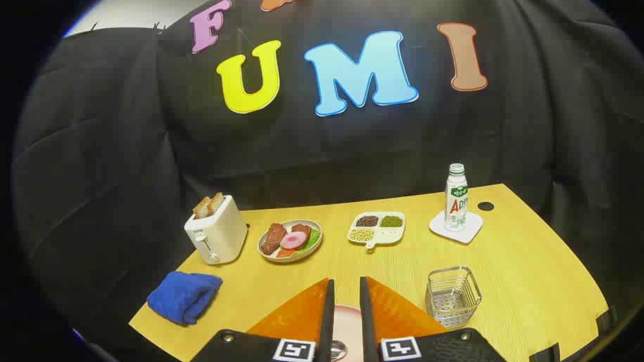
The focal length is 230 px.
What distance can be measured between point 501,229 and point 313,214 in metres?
0.623

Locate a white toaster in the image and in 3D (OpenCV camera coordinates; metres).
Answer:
(216,229), at (-0.296, 0.149, 0.578)

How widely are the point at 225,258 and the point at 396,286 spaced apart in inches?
18.95

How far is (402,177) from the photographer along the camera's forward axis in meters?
0.804

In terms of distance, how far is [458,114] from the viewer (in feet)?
2.174

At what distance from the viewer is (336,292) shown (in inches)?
17.25

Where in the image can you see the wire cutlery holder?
(453,297)

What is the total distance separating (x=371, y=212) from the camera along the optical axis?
712mm

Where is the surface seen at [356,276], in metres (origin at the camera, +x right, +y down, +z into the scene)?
(0.074, 0.247, 0.472)

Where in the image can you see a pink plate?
[347, 320]

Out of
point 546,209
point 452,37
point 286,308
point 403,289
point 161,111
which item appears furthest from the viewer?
point 161,111

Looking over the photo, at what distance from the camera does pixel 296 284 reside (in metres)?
0.488

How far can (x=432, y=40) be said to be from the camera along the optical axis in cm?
57.0

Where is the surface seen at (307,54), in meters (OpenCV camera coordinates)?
(-0.063, -0.502, 0.684)

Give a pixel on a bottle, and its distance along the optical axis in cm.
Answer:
(456, 198), 49.1 cm

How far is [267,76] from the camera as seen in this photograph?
0.747 meters

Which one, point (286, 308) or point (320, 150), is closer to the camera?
point (286, 308)

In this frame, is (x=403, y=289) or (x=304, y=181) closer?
(x=403, y=289)

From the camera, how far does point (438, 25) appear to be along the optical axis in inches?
21.12

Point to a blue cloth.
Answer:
(184, 297)

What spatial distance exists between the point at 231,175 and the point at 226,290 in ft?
1.974

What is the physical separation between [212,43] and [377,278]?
112.6cm
